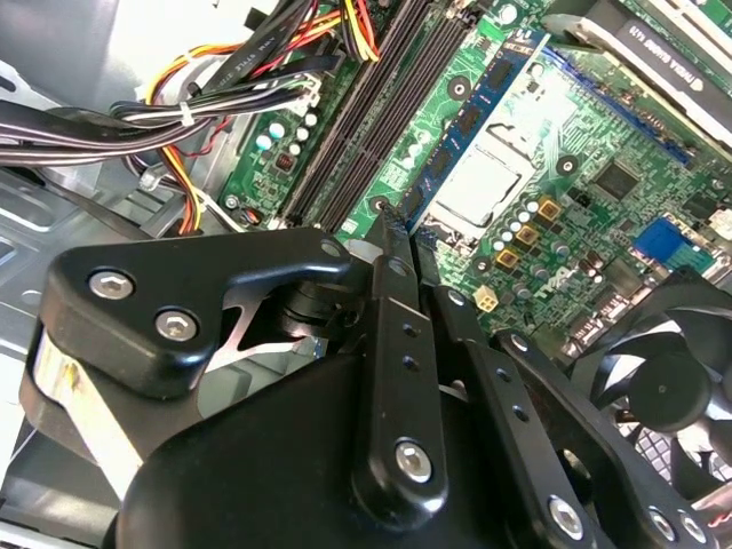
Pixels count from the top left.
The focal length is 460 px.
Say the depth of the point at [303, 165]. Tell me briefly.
The camera is separated from the point at [303, 165] by 24.2 centimeters.
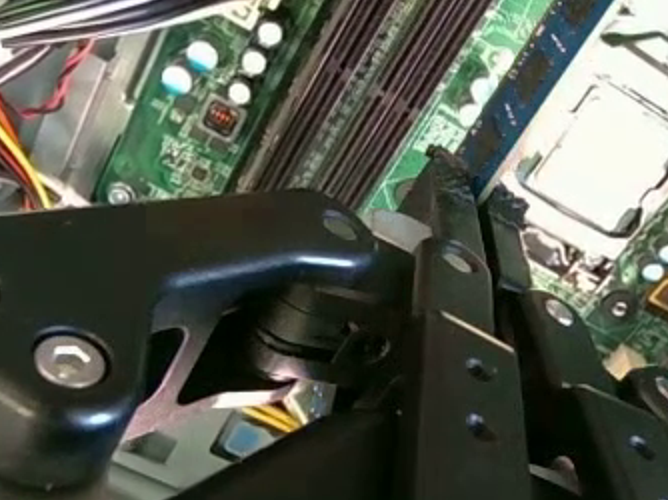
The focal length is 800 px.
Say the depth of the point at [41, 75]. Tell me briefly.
The camera is separated from the point at [41, 75] by 22.4 centimeters.
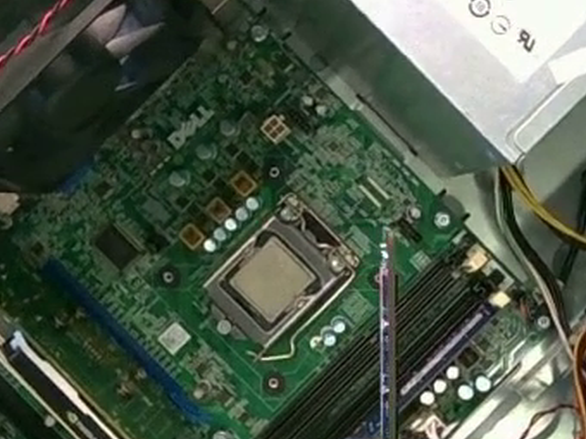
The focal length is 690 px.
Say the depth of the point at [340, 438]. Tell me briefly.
The camera is separated from the point at [340, 438] by 33.9 centimeters.
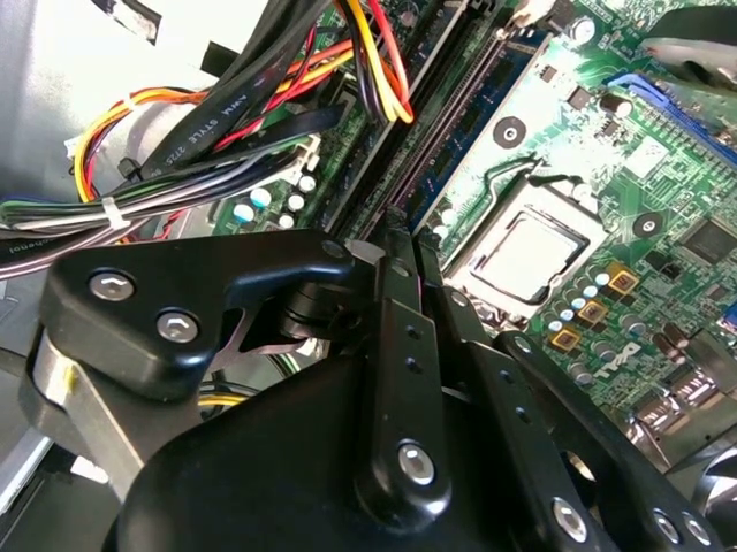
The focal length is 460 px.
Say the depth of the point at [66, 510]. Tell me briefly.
The camera is separated from the point at [66, 510] by 20.0 centimeters.
